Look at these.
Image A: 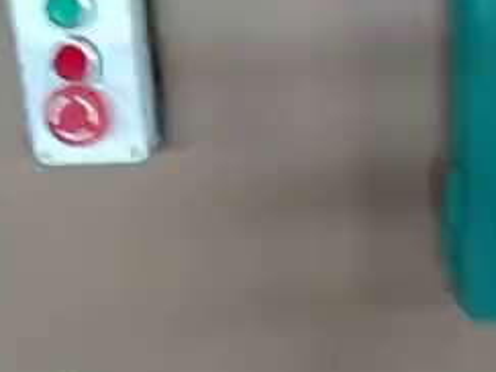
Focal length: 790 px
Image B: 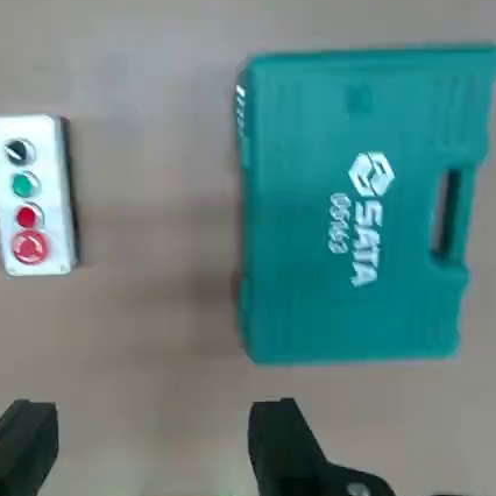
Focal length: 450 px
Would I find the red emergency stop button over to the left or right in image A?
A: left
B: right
A: left
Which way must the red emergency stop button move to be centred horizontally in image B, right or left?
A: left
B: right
B: right
